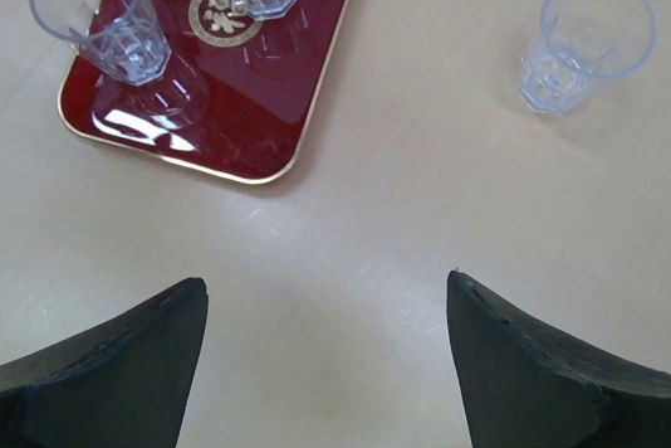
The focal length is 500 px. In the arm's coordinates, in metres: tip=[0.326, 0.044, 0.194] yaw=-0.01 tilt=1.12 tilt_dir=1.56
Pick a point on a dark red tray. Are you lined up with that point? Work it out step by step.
Dark red tray: pixel (228, 112)
Where the gripper would land if lowered vertically: (337, 319)
Gap right in the image ≈ -0.072 m
Gap up in the image ≈ 0.139 m
Image right, in the arm's axes = (cos(yaw), sin(yaw)) = (cos(-0.01), sin(-0.01)) = (1.000, -0.010)
Image up, in the arm's axes = (-sin(yaw), cos(yaw)) = (0.010, 1.000)
Move = gap right × image right + gap up × image up = -0.072 × (1.000, -0.010) + 0.139 × (0.010, 1.000) = (-0.071, 0.140) m
Goal = tip + move = (0.326, 0.044) + (-0.071, 0.140) = (0.255, 0.184) m
Length of the move = √((-0.071)² + 0.140²) = 0.157 m
Lined up (within 0.02 m)? 0.157 ≥ 0.02, so no
